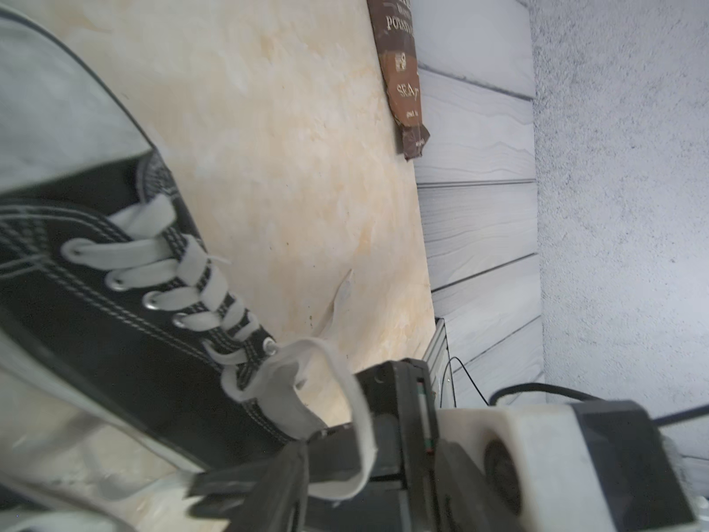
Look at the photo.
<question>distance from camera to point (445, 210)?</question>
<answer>Looks like 24 inches.</answer>
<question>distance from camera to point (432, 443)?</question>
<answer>Looks like 5 inches.</answer>
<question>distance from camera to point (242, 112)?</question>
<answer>Looks like 9 inches.</answer>
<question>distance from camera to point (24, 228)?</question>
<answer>Looks like 4 inches.</answer>
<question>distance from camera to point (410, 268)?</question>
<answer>Looks like 21 inches.</answer>
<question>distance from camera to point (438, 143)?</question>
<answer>Looks like 23 inches.</answer>
